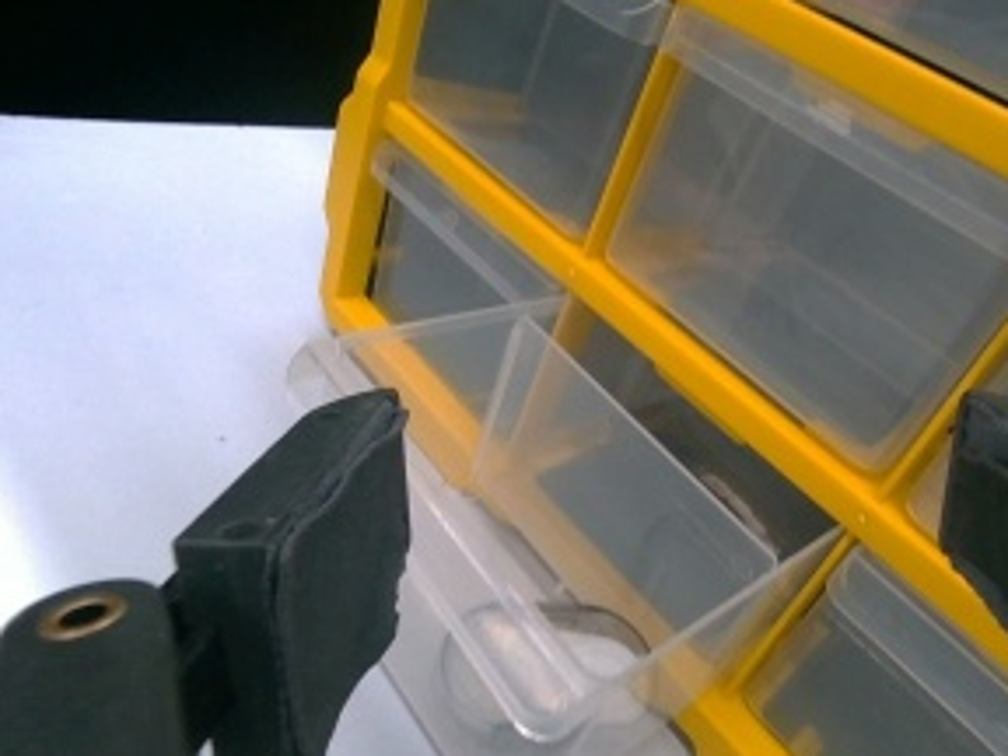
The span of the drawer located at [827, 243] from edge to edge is 8 cm.
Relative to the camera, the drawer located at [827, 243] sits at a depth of 20 cm.
